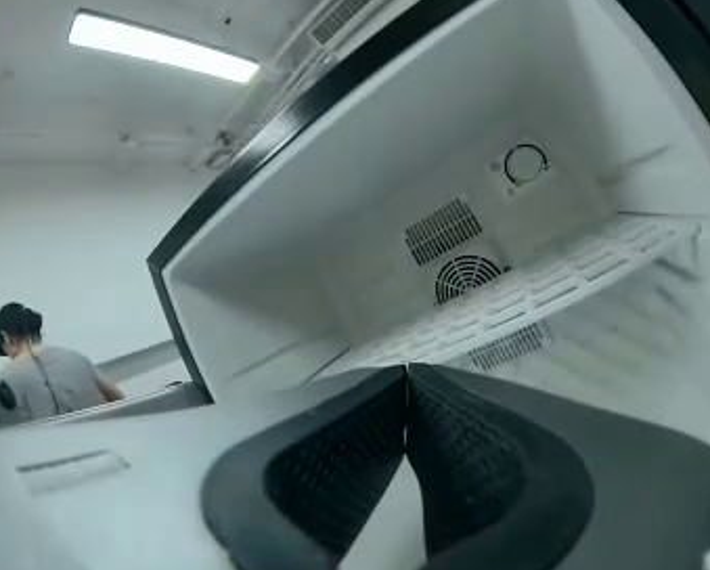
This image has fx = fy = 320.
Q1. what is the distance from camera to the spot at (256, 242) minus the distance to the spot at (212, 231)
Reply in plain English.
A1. The front-to-back separation from the spot at (212, 231) back to the spot at (256, 242) is 0.052 m.

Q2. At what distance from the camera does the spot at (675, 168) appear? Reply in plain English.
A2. Relative to the camera, the spot at (675, 168) sits at a depth of 0.106 m.

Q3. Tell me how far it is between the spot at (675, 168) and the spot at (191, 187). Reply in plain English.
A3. The estimated distance from the spot at (191, 187) to the spot at (675, 168) is 3.638 m.

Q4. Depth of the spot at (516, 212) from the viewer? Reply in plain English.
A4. Looking through the camera, the spot at (516, 212) is about 0.301 m away.

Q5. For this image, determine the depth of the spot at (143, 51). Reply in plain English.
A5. The distance between the camera and the spot at (143, 51) comes out to 1.355 m.

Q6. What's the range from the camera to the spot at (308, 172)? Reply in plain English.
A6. The camera depth at the spot at (308, 172) is 0.216 m.

